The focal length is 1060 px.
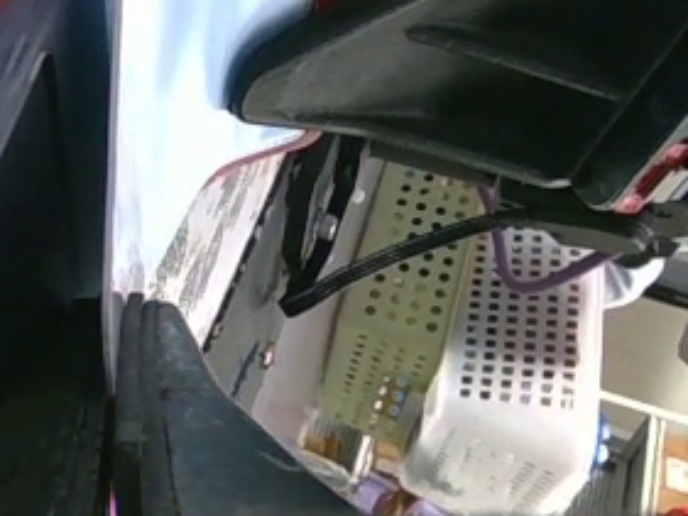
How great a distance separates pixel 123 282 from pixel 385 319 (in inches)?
27.99

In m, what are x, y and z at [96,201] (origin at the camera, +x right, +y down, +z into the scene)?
(-0.031, -0.007, 0.130)

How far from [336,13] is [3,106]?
101mm

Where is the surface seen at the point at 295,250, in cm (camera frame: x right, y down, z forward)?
(-2.0, -0.3, 39.9)

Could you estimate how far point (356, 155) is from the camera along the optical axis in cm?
42.4

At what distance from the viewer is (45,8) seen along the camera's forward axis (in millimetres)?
109

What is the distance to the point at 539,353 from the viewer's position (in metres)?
0.822

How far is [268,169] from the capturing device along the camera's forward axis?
1.085 ft

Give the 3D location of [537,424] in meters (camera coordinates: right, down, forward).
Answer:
(0.131, 0.117, 0.797)

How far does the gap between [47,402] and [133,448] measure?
14 millimetres

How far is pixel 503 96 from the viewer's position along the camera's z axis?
0.226 meters

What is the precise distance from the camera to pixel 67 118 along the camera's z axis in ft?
0.386

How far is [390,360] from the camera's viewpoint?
0.848 meters

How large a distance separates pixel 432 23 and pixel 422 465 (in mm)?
739

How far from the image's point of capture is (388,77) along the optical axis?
0.206m

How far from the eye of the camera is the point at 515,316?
0.840 metres
